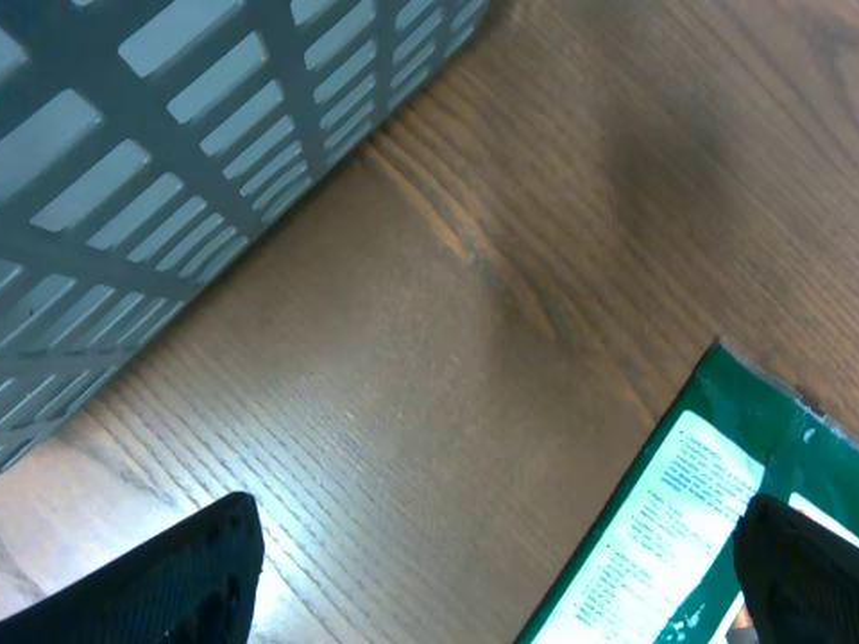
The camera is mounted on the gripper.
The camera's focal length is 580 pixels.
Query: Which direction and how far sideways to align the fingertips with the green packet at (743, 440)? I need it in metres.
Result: 0.129 m to the right to line up with the green packet at (743, 440).
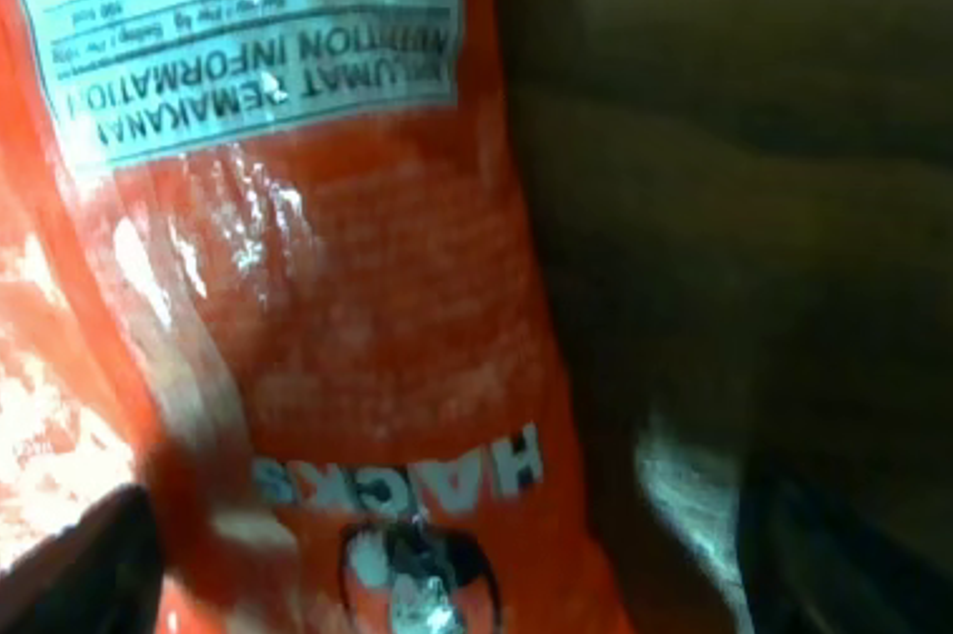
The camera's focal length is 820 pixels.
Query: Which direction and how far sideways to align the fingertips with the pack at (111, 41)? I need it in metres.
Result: 0.029 m to the left to line up with the pack at (111, 41).
